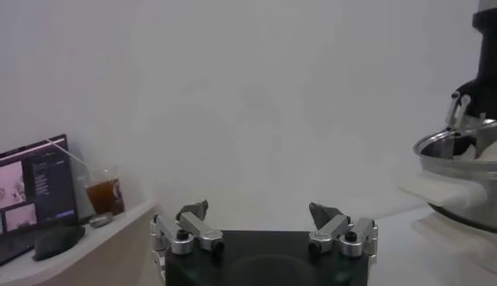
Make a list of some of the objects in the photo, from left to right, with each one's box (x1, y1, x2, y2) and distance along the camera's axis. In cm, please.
- laptop: [0, 134, 78, 265]; 69.6 cm
- black computer mouse: [33, 226, 85, 261]; 45.2 cm
- plastic cup: [84, 168, 125, 215]; 62.7 cm
- small round metal object: [89, 212, 113, 228]; 56.6 cm

